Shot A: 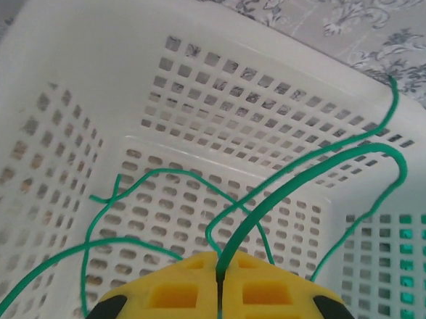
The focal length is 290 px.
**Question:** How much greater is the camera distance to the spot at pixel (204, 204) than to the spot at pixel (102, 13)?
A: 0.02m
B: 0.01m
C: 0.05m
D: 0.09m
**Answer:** D

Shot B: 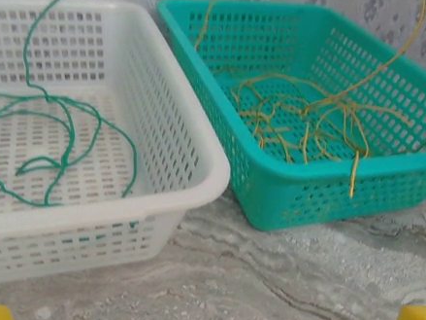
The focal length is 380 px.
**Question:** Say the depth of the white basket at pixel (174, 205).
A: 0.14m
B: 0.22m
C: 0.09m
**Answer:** B

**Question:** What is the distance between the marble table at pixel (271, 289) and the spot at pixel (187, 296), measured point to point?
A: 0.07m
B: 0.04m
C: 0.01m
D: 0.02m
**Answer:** A

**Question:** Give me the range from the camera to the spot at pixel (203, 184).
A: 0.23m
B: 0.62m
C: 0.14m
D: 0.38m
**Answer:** A

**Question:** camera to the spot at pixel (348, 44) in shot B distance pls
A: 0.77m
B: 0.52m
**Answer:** B

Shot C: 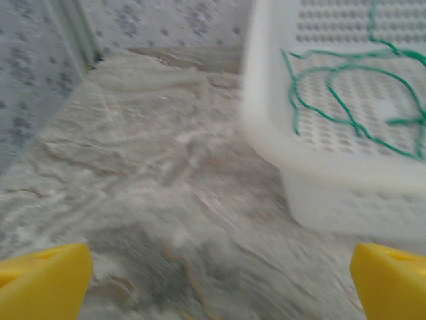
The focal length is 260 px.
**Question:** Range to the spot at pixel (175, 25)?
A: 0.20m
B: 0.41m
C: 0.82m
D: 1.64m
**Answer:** B

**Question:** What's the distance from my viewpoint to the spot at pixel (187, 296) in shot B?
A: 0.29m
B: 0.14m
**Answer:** A

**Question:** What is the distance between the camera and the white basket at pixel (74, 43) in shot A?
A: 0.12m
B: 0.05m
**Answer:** A

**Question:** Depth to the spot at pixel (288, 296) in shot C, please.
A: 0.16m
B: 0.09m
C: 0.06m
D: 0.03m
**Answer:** A

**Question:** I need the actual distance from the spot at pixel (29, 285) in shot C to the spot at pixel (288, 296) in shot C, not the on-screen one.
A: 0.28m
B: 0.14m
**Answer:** B

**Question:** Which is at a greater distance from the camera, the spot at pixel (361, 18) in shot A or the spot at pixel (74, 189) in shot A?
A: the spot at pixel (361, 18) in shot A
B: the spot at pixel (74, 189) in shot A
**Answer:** B

